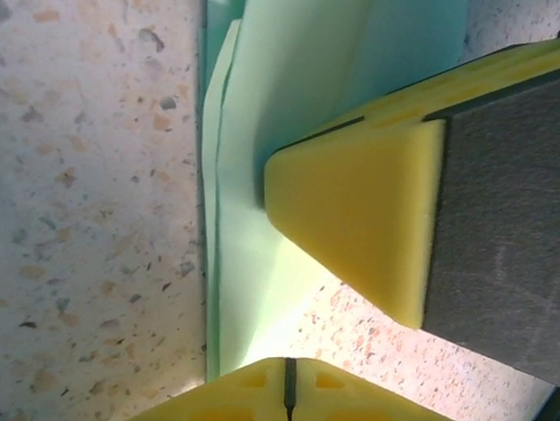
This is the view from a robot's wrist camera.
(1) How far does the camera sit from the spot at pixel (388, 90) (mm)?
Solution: About 120 mm.
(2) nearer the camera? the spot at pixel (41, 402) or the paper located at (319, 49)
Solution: The spot at pixel (41, 402).
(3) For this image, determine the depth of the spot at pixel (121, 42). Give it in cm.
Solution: About 7.0 cm.
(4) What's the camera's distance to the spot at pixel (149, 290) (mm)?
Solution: About 84 mm.
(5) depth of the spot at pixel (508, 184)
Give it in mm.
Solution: About 64 mm.
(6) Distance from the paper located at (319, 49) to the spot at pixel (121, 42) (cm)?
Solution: About 4.6 cm.
